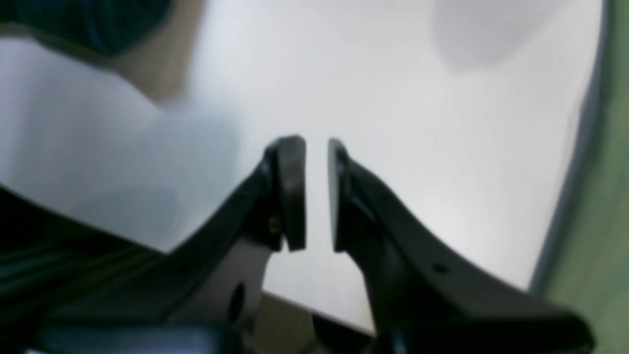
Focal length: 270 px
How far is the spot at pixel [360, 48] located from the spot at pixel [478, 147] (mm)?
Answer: About 118 mm
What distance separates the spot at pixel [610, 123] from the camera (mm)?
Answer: About 203 mm
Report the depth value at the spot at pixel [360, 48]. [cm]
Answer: About 20.5 cm
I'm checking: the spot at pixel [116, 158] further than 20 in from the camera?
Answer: Nope
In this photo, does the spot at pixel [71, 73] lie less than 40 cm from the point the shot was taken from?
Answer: Yep
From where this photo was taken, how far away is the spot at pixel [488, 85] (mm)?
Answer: About 207 mm
